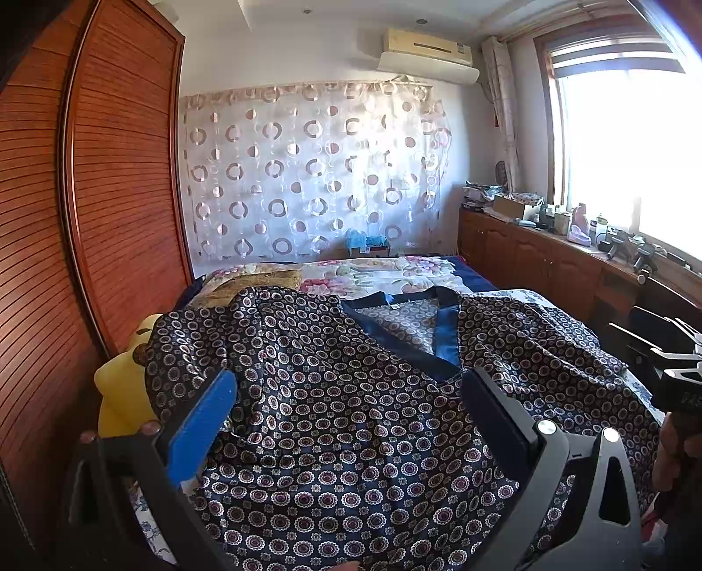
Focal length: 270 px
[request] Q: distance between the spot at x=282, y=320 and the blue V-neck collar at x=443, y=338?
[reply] 24 centimetres
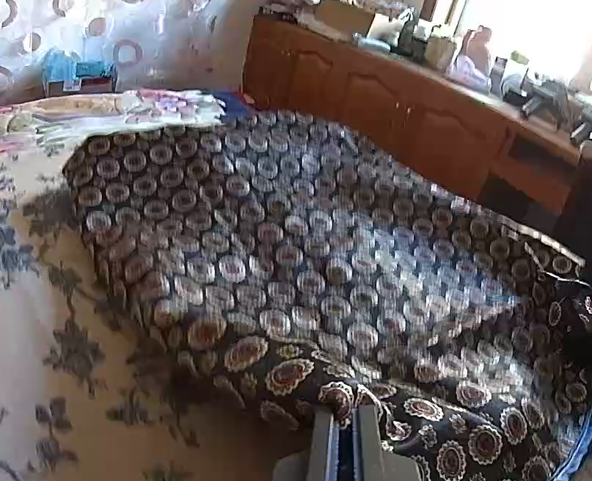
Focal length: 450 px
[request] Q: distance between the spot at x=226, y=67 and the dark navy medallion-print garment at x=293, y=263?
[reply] 221 centimetres
